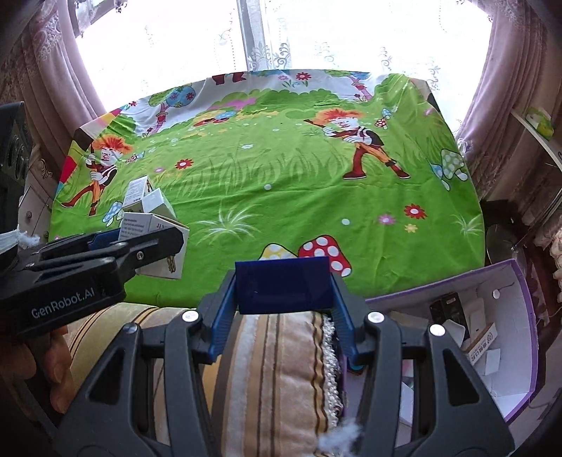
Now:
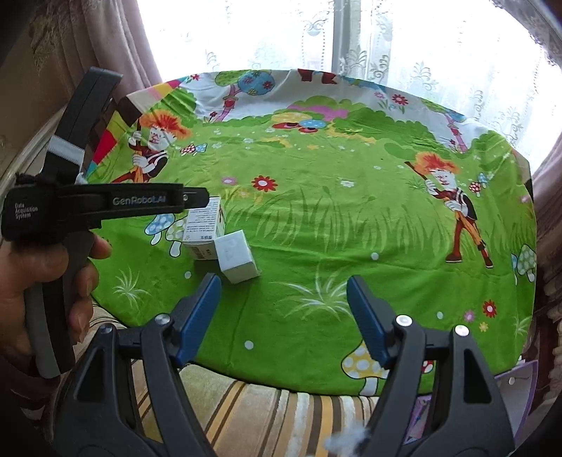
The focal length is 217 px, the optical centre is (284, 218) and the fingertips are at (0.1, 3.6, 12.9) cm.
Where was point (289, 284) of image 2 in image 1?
[199, 222]
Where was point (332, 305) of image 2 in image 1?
[232, 228]
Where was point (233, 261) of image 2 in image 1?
[151, 207]
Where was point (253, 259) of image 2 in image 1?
[173, 212]
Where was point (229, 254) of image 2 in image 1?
[150, 204]
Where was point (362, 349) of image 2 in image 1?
[263, 259]
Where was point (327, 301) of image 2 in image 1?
[228, 226]
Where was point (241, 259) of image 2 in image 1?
[156, 205]
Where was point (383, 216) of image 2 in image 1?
[278, 159]
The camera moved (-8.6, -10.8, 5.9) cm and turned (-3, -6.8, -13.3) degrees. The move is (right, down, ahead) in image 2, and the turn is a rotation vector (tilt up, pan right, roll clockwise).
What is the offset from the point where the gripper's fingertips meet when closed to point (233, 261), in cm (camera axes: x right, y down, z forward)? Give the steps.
Match in image 1: (151, 207)
Lens distortion: too large to triangulate
Depth by eye ≈ 20.7 cm
Right of the camera ≈ -5.1 cm
Down from the camera ≈ 4.2 cm
From the fingertips = (right, down, depth) − fingertips = (-5.1, 4.2, 20.7) − (0.1, 3.6, 12.9) = (-5.2, 0.6, 7.8) cm
Between the fingers? no
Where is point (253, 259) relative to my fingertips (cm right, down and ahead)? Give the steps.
Match in image 1: (173, 212)
Lens distortion: too large to triangulate
Depth by eye ≈ 21.4 cm
Right of the camera ≈ -3.1 cm
Down from the camera ≈ 4.2 cm
From the fingertips = (right, down, depth) − fingertips = (-3.1, 4.2, 21.4) − (0.1, 3.6, 12.9) = (-3.2, 0.6, 8.5) cm
Between the fingers? no
